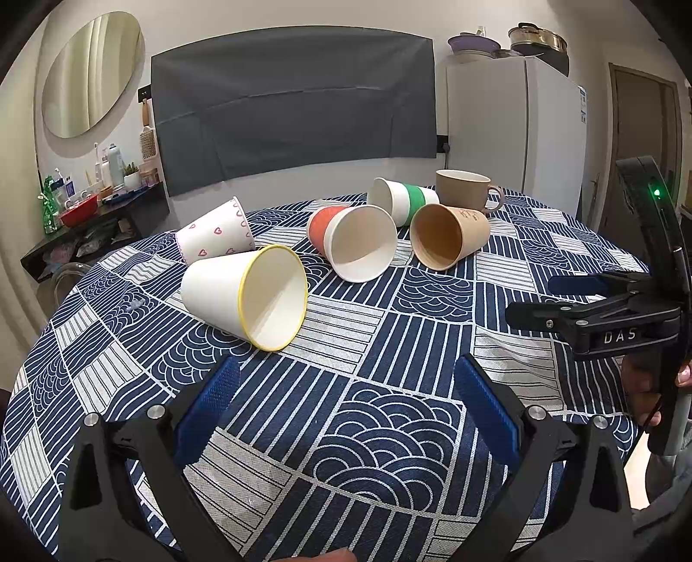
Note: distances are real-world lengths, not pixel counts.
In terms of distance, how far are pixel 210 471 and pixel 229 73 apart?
1.079 m

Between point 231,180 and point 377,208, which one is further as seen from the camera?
point 231,180

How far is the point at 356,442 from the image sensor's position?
12.7cm

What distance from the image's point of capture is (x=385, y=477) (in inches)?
4.28

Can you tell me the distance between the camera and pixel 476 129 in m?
0.872

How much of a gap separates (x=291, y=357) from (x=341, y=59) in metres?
1.073

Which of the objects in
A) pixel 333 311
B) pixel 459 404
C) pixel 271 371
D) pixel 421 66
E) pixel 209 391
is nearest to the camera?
pixel 209 391

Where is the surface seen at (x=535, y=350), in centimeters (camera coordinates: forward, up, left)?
(16.6, -5.4, -15.0)

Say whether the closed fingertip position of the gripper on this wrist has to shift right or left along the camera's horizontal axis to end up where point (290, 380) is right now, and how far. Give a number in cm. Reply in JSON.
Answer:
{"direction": "left", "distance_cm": 3.6}

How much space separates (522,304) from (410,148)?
108.5 cm

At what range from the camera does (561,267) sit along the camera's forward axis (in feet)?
0.878

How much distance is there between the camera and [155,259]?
34.2 centimetres

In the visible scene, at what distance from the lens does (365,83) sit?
0.830 metres

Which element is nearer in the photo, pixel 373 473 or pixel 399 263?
pixel 373 473

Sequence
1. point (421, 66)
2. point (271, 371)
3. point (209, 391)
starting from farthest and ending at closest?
1. point (421, 66)
2. point (271, 371)
3. point (209, 391)

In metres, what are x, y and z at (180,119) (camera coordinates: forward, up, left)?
(0.700, 0.599, 0.601)

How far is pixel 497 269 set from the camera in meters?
0.272

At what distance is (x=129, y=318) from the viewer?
221 millimetres

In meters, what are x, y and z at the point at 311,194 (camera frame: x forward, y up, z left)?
(1.014, 0.351, 0.133)

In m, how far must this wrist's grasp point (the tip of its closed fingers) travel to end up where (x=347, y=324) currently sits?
0.082

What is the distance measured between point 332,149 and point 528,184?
2.438 ft

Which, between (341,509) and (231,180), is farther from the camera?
(231,180)

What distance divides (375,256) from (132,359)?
25.9 centimetres

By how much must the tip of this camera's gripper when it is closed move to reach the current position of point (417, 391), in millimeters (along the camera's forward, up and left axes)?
(24, -34, -46)

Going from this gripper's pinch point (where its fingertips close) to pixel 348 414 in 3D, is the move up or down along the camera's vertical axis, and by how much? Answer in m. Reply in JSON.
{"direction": "down", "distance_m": 0.043}

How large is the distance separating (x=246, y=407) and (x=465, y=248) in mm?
236

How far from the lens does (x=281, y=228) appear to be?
0.406 meters
